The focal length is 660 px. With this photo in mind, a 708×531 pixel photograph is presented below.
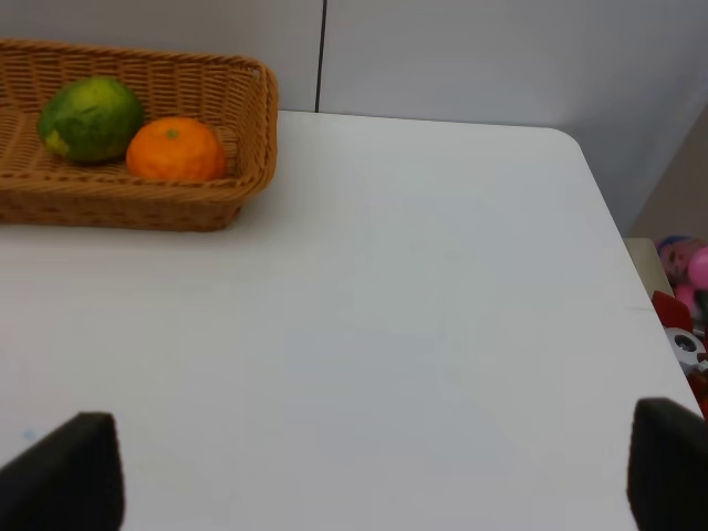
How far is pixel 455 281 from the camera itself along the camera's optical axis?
1.776 ft

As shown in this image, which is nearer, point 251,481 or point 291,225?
point 251,481

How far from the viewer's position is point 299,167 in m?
0.630

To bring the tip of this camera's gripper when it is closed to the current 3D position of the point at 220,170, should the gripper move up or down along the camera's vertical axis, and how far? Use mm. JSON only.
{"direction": "up", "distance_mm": 109}

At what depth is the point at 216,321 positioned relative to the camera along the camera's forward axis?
483 mm

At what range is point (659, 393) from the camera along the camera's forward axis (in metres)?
0.481

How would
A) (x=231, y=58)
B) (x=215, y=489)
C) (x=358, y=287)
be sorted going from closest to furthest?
(x=215, y=489) < (x=358, y=287) < (x=231, y=58)

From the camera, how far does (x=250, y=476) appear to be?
40.1 cm

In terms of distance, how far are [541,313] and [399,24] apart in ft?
1.003

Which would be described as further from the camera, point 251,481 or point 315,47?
point 315,47

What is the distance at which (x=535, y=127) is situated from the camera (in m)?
0.731

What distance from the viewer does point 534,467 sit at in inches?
16.79

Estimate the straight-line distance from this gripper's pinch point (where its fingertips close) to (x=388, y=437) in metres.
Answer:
0.320

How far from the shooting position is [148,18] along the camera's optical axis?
61.4cm

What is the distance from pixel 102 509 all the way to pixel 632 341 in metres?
0.478

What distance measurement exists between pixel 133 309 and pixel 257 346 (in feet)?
0.312

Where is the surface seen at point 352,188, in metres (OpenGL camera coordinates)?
(0.000, 0.075, -0.615)

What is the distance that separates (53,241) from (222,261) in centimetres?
13.1

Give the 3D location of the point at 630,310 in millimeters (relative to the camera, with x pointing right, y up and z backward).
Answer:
(223, -33, -539)

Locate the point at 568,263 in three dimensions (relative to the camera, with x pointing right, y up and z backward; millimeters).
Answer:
(185, 5, -572)

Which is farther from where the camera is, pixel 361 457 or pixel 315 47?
pixel 315 47

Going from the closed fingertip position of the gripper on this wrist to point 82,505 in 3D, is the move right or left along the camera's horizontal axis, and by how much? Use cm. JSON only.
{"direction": "left", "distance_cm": 4.7}

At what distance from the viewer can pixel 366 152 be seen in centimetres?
66.1

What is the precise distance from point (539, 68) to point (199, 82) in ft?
1.106

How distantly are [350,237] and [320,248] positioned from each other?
3.0 centimetres

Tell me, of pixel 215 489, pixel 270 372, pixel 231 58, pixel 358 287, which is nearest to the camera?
pixel 215 489

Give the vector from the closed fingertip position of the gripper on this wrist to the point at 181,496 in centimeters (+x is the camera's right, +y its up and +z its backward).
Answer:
(-10.3, -10.0, -26.8)
